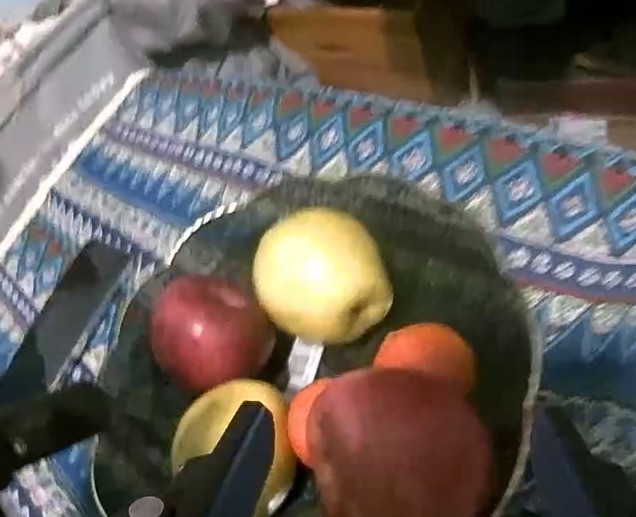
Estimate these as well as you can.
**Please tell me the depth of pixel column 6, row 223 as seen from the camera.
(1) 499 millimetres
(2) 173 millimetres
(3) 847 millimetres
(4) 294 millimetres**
(1) 499 millimetres

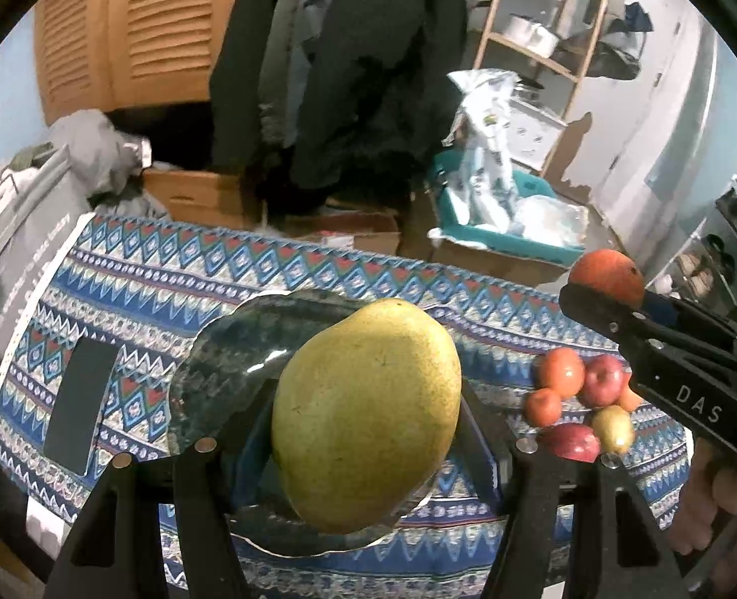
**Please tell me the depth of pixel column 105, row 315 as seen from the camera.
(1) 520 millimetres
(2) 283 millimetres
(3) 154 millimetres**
(2) 283 millimetres

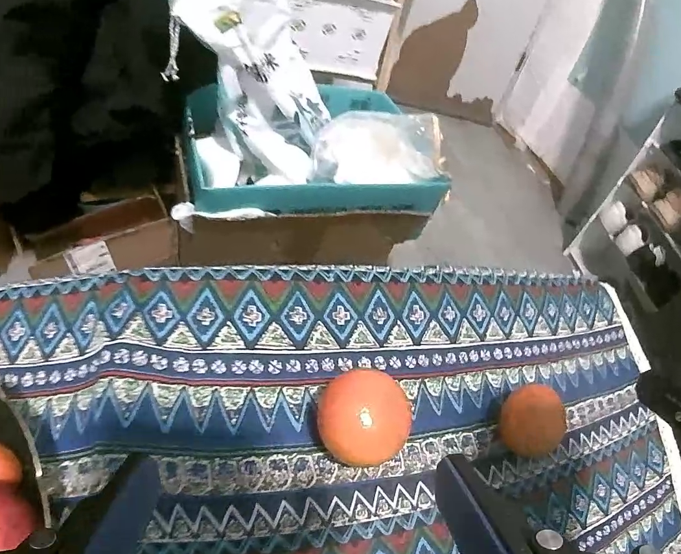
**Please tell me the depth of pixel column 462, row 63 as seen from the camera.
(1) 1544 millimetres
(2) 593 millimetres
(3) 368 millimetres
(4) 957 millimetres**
(1) 1544 millimetres

